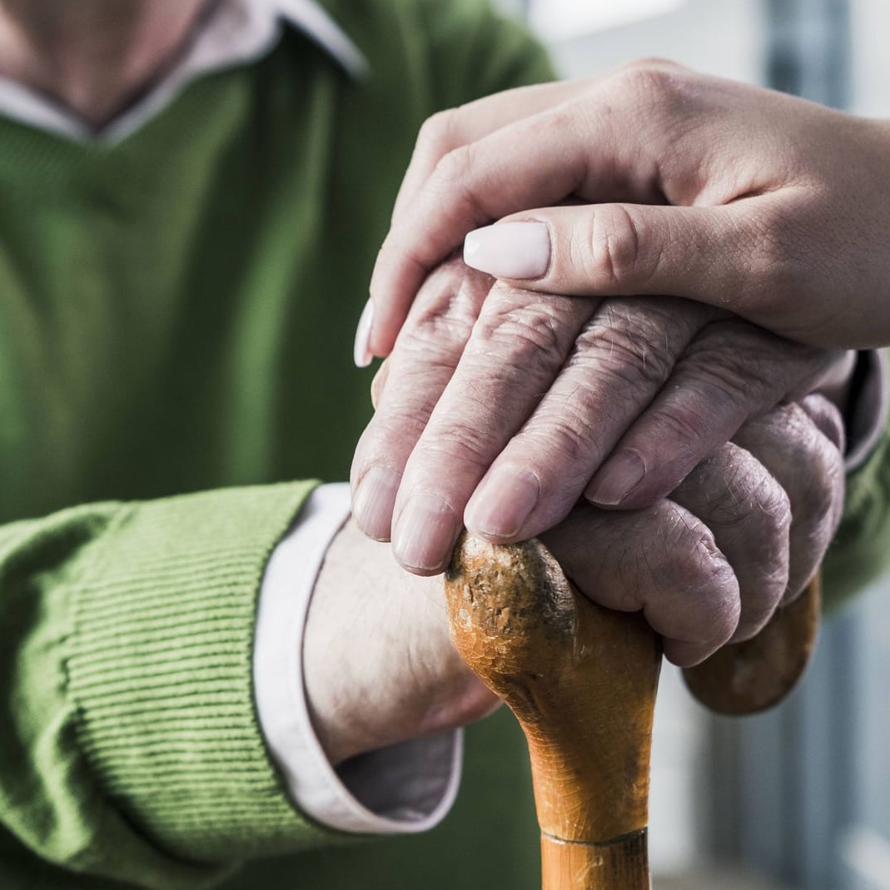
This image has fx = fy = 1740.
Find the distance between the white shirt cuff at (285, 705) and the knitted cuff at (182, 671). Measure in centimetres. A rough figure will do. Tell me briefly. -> Roughly 3 centimetres.
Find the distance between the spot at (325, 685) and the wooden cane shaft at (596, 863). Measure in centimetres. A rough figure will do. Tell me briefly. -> Roughly 7 centimetres.
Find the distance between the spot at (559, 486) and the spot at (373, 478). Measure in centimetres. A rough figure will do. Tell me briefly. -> Roughly 4 centimetres.
